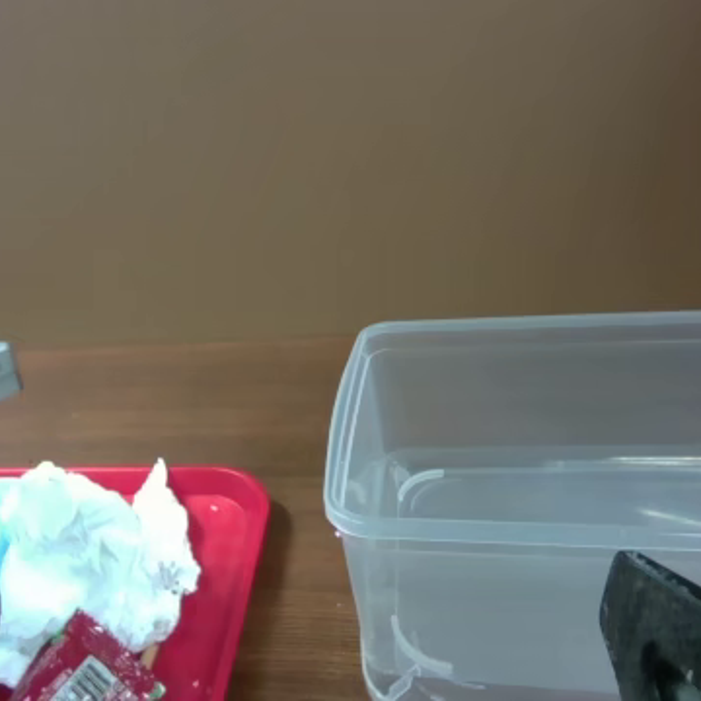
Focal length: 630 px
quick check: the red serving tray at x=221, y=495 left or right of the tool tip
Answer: Left.
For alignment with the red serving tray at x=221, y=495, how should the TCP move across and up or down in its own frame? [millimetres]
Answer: Left: 54 mm; down: 188 mm.
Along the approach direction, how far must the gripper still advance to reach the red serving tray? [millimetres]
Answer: Approximately 265 mm.
